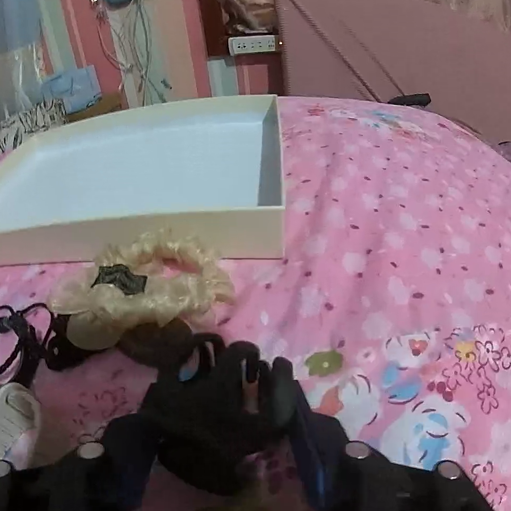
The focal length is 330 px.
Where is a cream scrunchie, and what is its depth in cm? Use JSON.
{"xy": [102, 313], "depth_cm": 12.5}
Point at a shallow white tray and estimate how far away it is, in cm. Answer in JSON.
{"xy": [196, 166], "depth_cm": 26.3}
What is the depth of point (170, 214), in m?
0.158
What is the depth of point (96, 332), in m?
0.136
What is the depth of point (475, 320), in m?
0.129
